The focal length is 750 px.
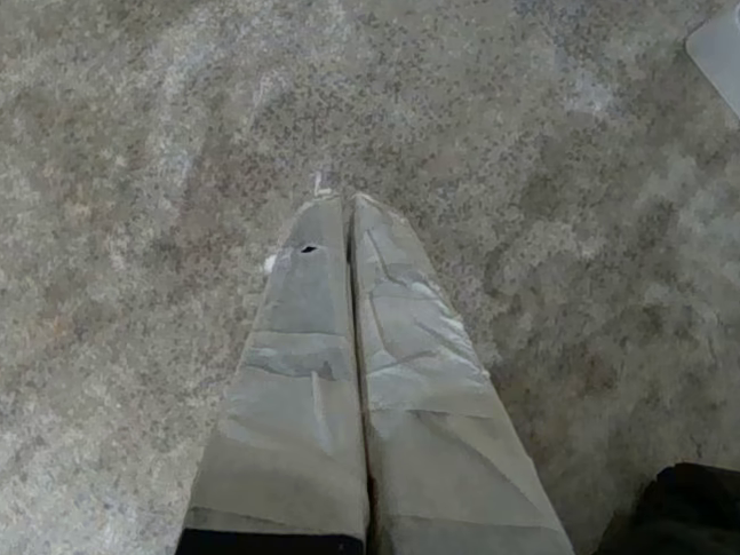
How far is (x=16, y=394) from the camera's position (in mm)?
535

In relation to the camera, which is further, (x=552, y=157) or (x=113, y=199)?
(x=552, y=157)

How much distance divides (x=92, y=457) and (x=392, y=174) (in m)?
0.317

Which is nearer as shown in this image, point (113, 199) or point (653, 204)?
point (113, 199)

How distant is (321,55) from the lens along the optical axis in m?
0.557

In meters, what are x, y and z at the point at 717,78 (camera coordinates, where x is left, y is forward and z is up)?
(-0.260, 0.592, 0.151)

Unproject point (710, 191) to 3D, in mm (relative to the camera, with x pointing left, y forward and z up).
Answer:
(-262, 612, 67)

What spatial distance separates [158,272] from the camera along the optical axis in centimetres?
54.7

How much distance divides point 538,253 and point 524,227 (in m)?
0.023

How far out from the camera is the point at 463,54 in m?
0.574

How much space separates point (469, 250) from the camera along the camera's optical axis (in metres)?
0.584

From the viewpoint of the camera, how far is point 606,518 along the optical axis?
0.615 meters

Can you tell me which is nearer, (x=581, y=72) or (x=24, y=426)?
(x=24, y=426)

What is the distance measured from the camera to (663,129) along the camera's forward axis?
23.72 inches

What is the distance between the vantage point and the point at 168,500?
0.558 metres

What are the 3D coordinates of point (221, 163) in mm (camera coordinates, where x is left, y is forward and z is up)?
(114, 550, 87)

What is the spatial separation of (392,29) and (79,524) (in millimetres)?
450

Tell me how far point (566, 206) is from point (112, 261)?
352 mm

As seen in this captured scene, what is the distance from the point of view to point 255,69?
55.0 centimetres

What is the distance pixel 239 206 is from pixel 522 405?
0.880ft

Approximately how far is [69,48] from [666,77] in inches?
18.08
